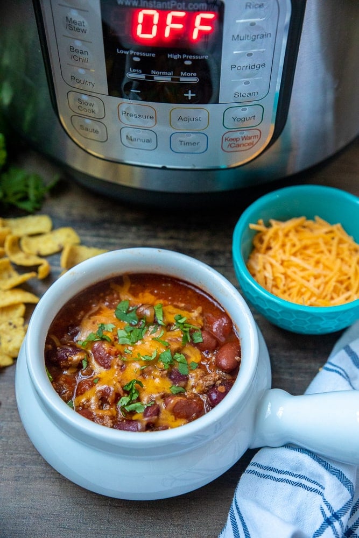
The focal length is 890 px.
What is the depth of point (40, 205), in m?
0.567
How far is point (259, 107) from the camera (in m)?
0.467
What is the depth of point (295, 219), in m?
0.524
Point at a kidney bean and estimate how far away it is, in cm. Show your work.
Position in the image: (184, 406)
Endpoints: (164, 402), (204, 411)
Size in pixels = sqrt((204 - 164)^2 + (411 - 402)^2) = 41 px
True size: about 1.9 cm
Depth = focal length * true size / size in pixels = 890 * 1.9 / 41 = 41.2 cm
